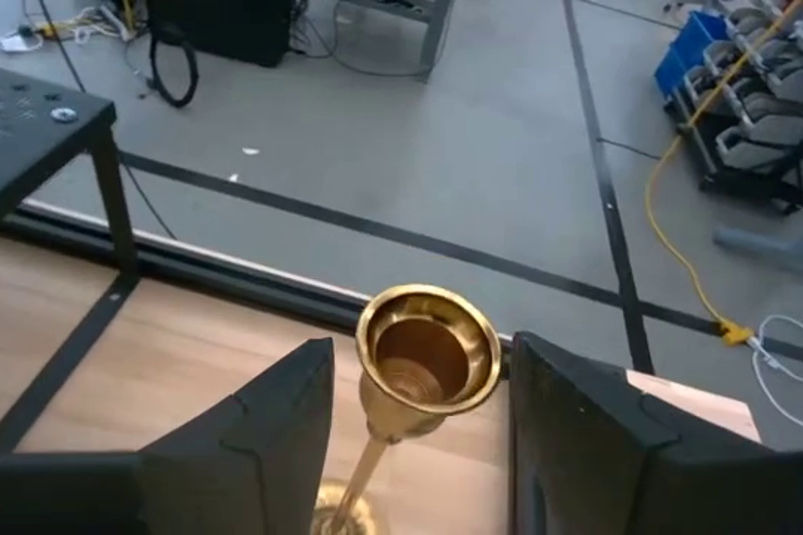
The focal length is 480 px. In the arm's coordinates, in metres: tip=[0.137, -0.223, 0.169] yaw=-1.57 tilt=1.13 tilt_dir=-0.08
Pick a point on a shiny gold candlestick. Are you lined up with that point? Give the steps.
Shiny gold candlestick: at (426, 336)
Where the gripper would land if lowered straight down: (418, 373)
Offset right in the image ≈ 0.001 m
Offset up in the image ≈ 0.008 m
Image right, in the arm's axes = (cos(yaw), sin(yaw)) = (cos(-1.57), sin(-1.57)) = (0.001, -1.000)
Image up, in the arm's axes = (-sin(yaw), cos(yaw)) = (1.000, 0.001)
Move = offset right × image right + offset up × image up = 0.001 × (0.001, -1.000) + 0.008 × (1.000, 0.001) = (0.008, -0.001) m
Goal = tip + move = (0.137, -0.223) + (0.008, -0.001) = (0.145, -0.224) m
Distance to move = √(0.008² + (-0.001)²) = 0.008 m
Lined up (within 0.02 m)? 0.008 < 0.02, so yes
